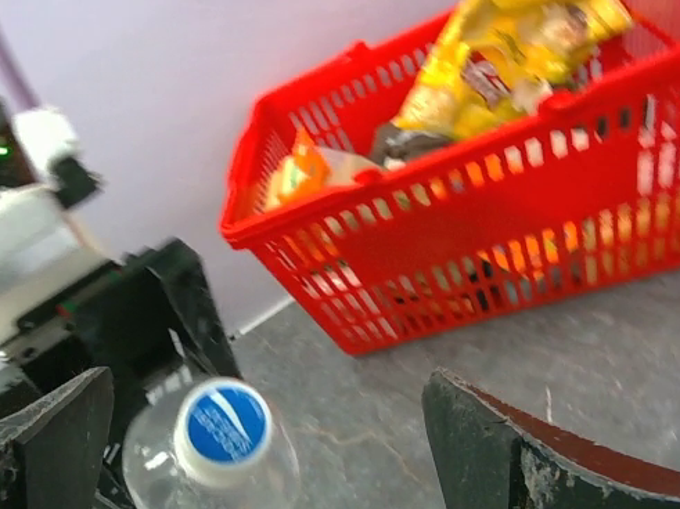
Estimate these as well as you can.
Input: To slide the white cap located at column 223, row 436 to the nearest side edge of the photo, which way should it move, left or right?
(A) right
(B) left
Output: B
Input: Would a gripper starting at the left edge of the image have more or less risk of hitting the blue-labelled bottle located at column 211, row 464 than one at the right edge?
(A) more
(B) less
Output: A
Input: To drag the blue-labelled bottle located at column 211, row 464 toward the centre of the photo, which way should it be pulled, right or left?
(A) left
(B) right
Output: B
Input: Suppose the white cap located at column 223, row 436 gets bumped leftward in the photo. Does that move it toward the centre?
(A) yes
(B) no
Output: B
